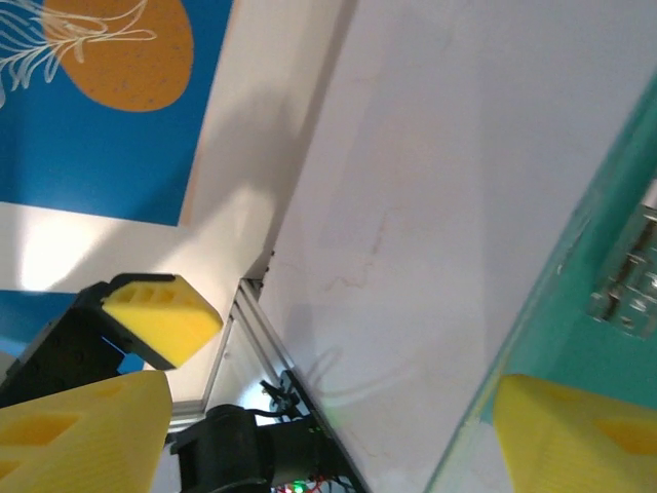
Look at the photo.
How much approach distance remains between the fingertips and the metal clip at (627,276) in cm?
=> 13.2 centimeters
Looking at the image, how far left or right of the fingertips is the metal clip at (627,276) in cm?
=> Right: 17.2 centimeters
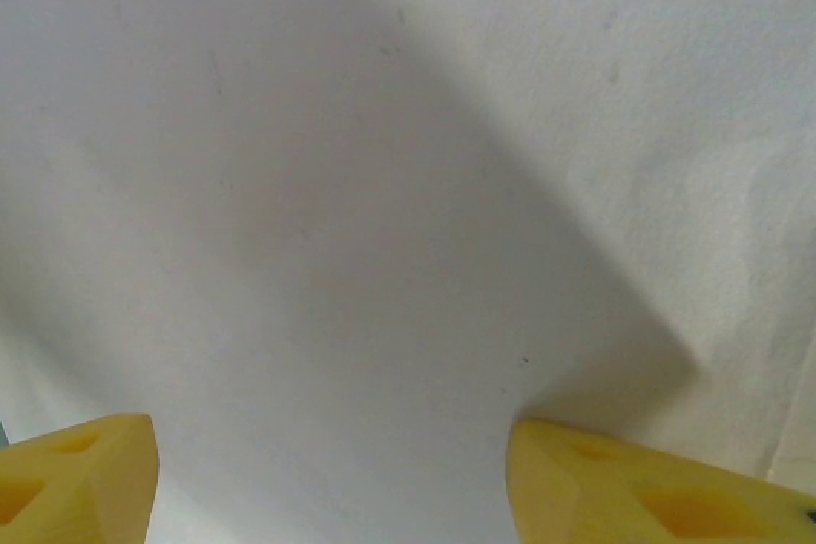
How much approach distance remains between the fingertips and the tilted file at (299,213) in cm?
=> 1.4 centimeters
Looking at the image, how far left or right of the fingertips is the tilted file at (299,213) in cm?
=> Left: 0.6 centimeters
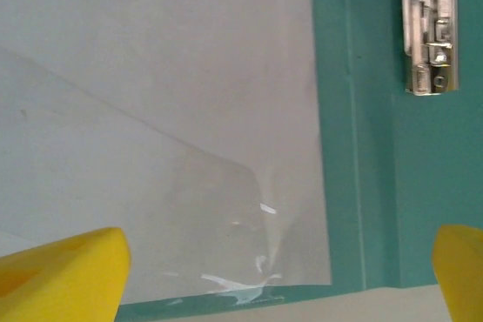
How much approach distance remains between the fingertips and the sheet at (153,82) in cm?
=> 8.5 centimeters
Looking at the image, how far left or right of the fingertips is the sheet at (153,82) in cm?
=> Left: 6.0 centimeters
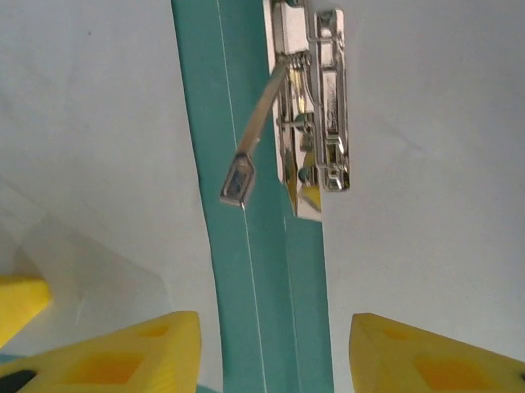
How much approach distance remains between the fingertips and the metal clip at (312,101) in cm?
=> 9.0 centimeters
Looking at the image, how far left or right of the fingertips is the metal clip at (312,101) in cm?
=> Right: 1.5 centimeters
